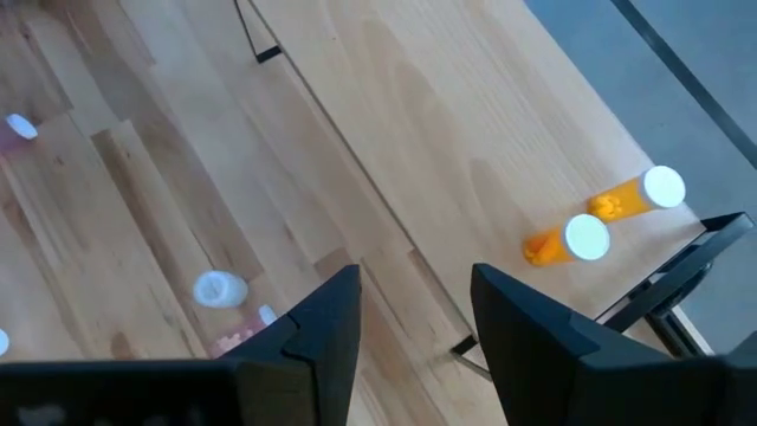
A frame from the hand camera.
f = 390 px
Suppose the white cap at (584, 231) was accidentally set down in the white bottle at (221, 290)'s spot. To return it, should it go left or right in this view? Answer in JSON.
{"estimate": "right"}
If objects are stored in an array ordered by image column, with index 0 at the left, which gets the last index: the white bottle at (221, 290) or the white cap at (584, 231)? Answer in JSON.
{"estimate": "the white cap"}
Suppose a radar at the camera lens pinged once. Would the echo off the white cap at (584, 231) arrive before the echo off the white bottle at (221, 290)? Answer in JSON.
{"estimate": "yes"}
